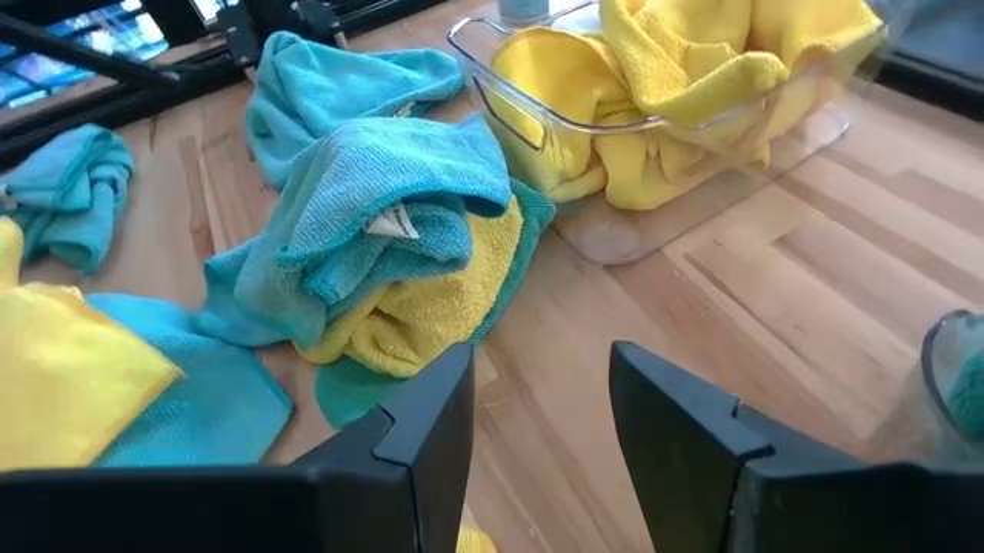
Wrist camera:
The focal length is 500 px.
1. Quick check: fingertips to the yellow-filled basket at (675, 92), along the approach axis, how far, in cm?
Estimated 23.2 cm.
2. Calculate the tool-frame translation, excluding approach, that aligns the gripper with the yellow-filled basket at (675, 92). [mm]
Shift 98 mm to the right and 56 mm up.
